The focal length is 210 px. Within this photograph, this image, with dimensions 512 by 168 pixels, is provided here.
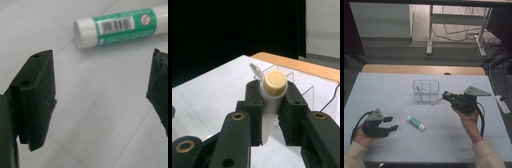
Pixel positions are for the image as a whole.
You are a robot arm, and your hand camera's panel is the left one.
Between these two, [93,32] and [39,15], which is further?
[39,15]

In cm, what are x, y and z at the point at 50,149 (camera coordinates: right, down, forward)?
(-2.3, 4.5, 14.2)

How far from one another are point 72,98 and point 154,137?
0.223 feet

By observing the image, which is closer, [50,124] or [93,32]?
[50,124]

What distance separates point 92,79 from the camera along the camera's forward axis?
0.173 meters

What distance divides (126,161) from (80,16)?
0.142 m

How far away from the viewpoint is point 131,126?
6.09 inches

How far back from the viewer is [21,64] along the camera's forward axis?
0.576ft

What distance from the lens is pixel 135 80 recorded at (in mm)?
176

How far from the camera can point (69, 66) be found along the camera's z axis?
178 mm

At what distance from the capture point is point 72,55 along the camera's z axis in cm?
18.5

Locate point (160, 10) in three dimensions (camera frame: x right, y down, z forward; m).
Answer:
(0.069, -0.066, 0.186)

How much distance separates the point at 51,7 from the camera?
0.700ft

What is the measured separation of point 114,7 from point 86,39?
0.238ft

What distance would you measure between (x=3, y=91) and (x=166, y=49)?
0.150 meters

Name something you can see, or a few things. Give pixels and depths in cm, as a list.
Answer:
- barcoded green-and-white glue stick [127,25]: 17.8 cm

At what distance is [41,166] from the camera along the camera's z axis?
5.37 inches

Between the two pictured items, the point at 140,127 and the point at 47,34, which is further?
the point at 47,34
